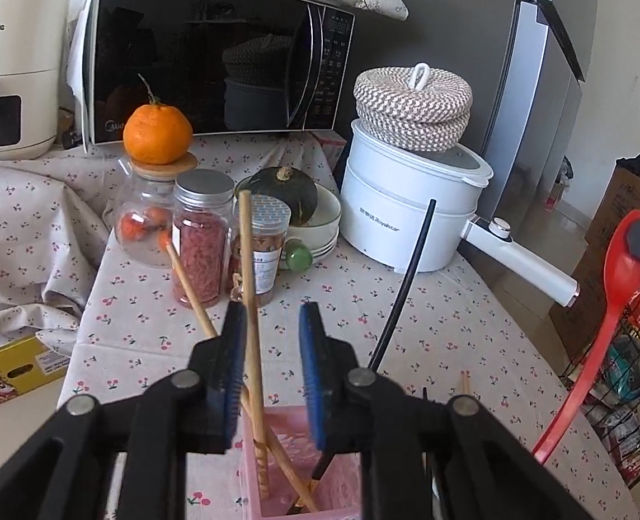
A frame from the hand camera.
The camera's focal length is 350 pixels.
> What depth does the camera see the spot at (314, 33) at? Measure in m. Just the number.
0.485
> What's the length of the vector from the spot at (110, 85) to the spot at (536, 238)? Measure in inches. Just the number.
83.1
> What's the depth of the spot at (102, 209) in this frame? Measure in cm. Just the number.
46.4
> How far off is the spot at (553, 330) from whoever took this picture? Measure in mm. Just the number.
1021
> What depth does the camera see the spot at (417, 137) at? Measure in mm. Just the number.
399
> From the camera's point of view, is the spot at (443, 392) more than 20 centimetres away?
Yes
